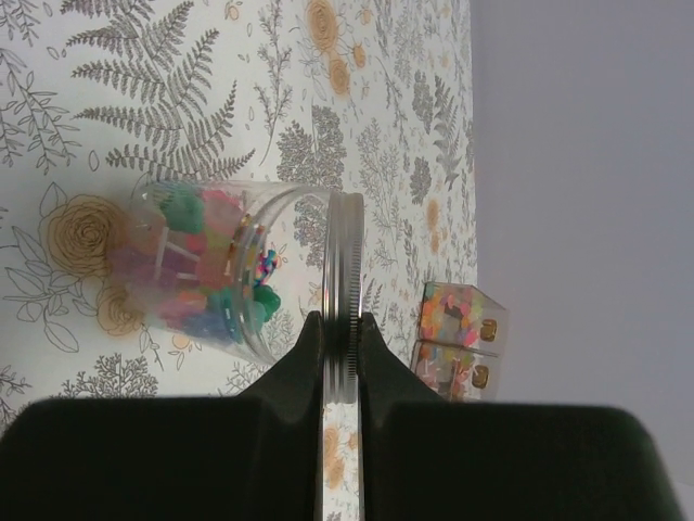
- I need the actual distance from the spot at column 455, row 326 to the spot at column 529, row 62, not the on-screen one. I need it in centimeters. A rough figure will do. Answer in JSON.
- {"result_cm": 40}
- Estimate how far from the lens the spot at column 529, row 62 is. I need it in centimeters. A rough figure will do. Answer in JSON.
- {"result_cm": 60}
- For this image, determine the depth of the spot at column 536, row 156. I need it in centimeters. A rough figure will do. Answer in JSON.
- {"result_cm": 65}
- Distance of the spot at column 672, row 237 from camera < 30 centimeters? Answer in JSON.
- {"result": false}
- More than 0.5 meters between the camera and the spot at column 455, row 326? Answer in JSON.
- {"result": true}
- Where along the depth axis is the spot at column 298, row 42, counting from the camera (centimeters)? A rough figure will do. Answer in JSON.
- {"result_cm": 31}
